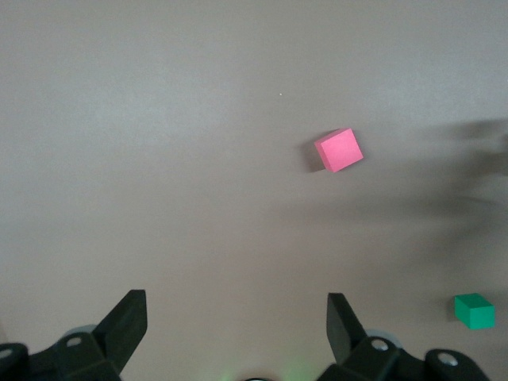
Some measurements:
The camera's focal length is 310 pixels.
Question: To push the green cube at <475, 311> away from the red foam cube at <339, 151>, which side of the green cube at <475, 311> does my hand go on, left or right, from the camera's view?
A. left B. right
Answer: A.

Question: To move the view from the red foam cube at <339, 151> over to the green cube at <475, 311>, should the camera pan left or right?
A. right B. left
Answer: A.

